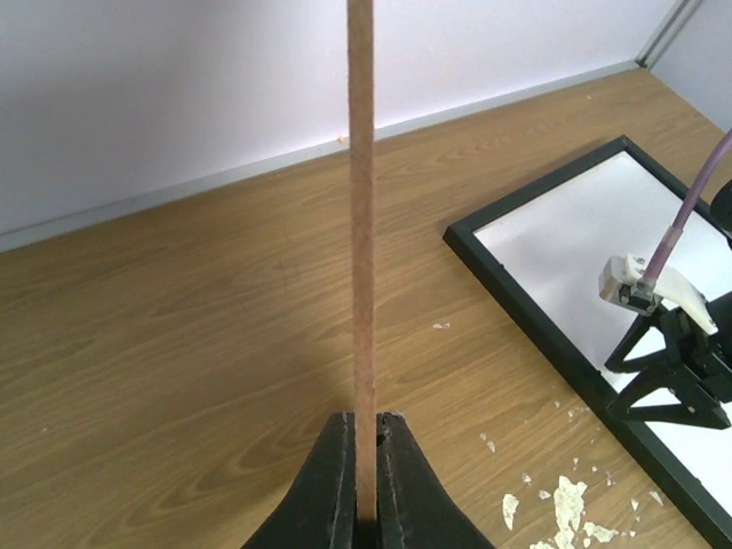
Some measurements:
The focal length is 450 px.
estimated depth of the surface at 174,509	35 centimeters
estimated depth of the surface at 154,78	41 centimeters
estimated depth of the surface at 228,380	40 centimeters
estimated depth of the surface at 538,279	49 centimeters
